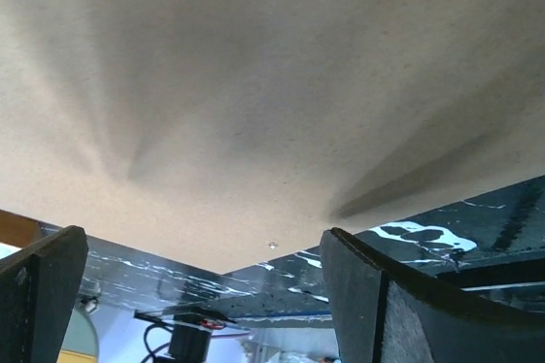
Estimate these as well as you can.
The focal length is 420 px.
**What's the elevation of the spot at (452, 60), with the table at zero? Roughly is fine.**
0 inches

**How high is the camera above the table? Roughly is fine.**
2 inches

